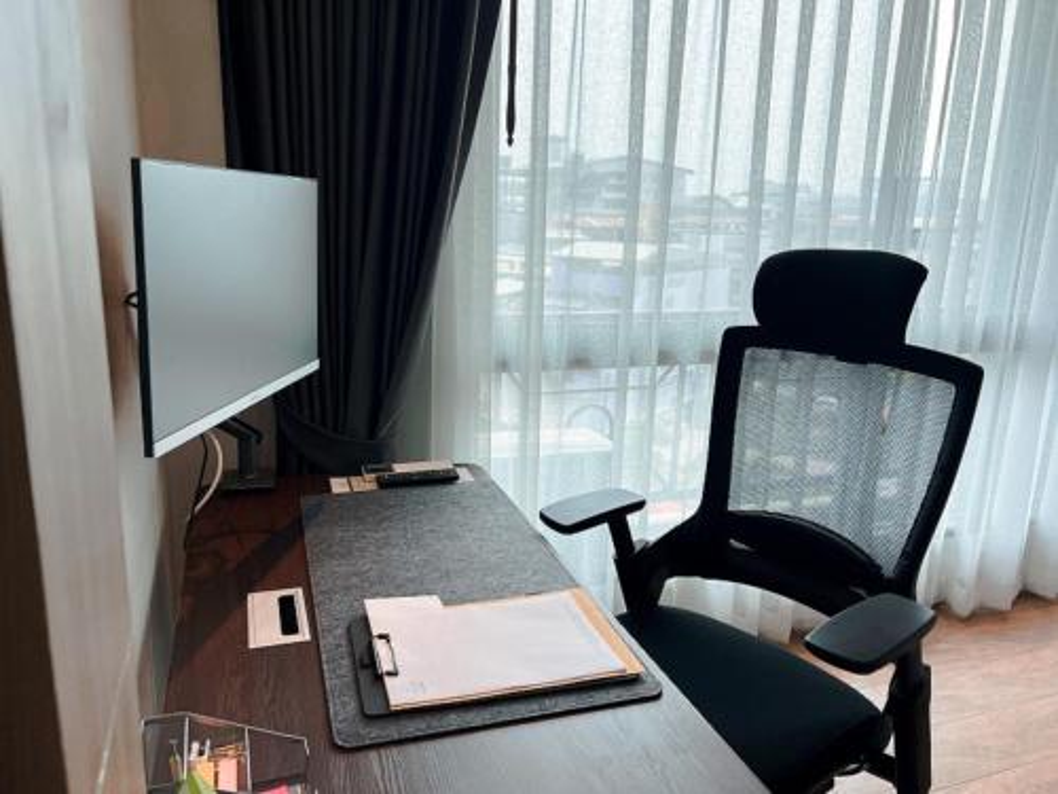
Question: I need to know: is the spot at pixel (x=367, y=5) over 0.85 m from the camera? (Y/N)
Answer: Y

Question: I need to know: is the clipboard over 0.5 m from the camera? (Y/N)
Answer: Y

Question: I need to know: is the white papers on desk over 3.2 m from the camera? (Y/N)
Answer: N

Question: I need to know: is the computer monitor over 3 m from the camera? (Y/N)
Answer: N

